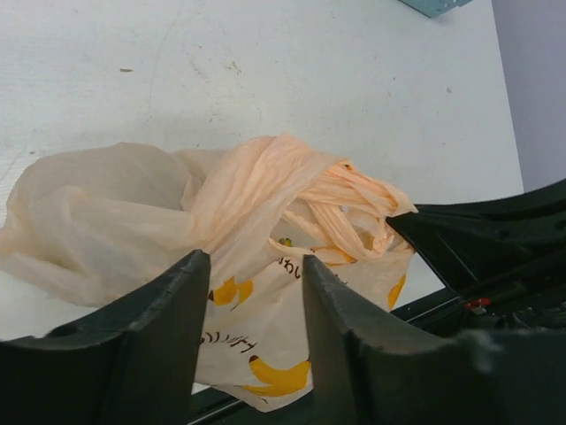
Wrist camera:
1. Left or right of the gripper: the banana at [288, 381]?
Right.
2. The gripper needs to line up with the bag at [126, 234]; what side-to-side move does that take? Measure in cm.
Left 6.4cm.
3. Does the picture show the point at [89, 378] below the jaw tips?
Yes.
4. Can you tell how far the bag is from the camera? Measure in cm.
Around 18.8cm.
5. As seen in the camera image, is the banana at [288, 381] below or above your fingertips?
Below.
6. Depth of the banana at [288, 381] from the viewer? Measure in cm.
Around 25.7cm.
